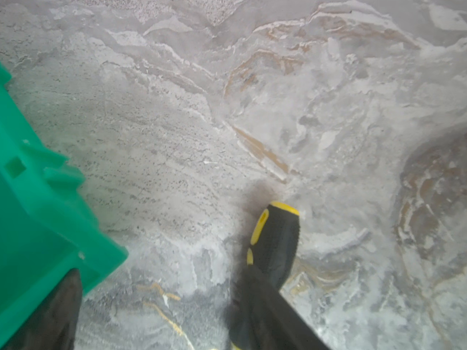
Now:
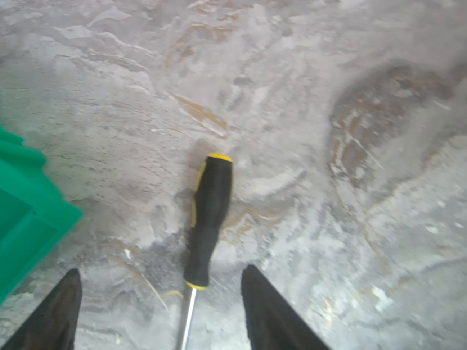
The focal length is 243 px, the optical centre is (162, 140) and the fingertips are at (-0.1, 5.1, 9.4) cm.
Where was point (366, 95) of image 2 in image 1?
[441, 156]
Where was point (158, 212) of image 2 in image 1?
[204, 256]
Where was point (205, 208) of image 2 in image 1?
[268, 265]
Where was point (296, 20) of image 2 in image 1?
[372, 63]
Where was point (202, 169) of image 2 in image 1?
[264, 218]
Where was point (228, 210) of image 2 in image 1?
[291, 271]
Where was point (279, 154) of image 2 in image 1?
[343, 209]
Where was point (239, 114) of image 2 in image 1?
[302, 157]
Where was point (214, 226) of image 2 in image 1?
[276, 287]
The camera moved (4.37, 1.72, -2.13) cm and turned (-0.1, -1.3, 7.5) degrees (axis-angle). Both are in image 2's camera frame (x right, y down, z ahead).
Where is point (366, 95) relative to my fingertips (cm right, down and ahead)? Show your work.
Same point in image 1: (441, 156)
Lens distortion: small
With the camera's turn undone = (441, 156) rotated by (0.1, 1.3, -7.5) degrees = (454, 118)
Shift in x = 454 - 366 = 88 px
Pixels from centre = 454 - 162 = 292 px
Depth = (focal length * move right - pixels from centre * move ahead) / shift = (243 * 4.37 - 292 * (-2.13)) / 88 = (1061.91 - (-621.96)) / 88 = 1683.87 / 88 = 19.1 cm
Right of the camera: about 16.1 cm
Down from the camera: about -3.3 cm
Offset = (right, down, depth) - fingertips = (16.1, -3.3, 19.1) - (-0.1, 5.1, 9.4) = (16.2, -8.4, 9.7) cm
Between the fingers? no
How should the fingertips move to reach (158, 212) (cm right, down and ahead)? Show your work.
Same point in image 1: (204, 256)
Lens distortion: small
With the camera's turn undone = (204, 256) rotated by (0.1, 1.3, -7.5) degrees = (224, 249)
Shift in x = 224 - 158 = 66 px
Pixels from centre = 224 - 162 = 62 px
Depth = (focal length * move right - pixels from centre * move ahead) / shift = (243 * 4.37 - 62 * (-2.13)) / 66 = (1061.91 - (-132.06)) / 66 = 1193.97 / 66 = 18.1 cm
Right of the camera: about -0.3 cm
Down from the camera: about 5.0 cm
Offset = (right, down, depth) - fingertips = (-0.3, 5.0, 18.1) - (-0.1, 5.1, 9.4) = (-0.2, -0.1, 8.7) cm
Between the fingers? no
